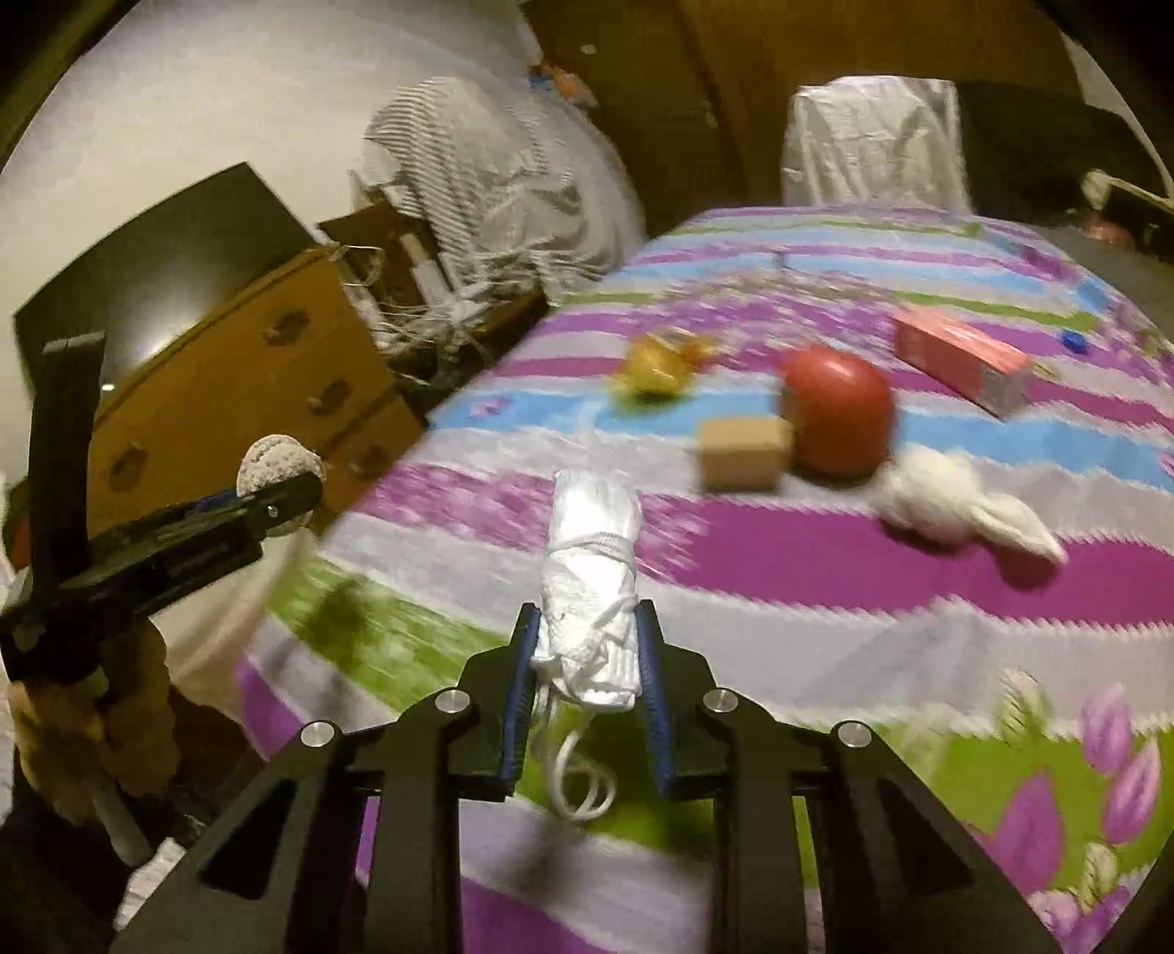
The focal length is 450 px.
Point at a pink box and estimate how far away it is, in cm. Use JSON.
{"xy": [957, 359], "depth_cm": 23.5}
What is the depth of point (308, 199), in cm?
100.1
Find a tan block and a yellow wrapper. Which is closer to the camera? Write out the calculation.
Tan block: pixel (741, 452), depth ≈ 21.9 cm
Yellow wrapper: pixel (656, 363), depth ≈ 31.9 cm
Depths: 21.9 < 31.9
Closer to the camera: tan block
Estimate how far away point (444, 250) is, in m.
1.281
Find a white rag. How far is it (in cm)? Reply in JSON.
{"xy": [947, 503], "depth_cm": 14.7}
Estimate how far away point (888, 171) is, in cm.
88.0
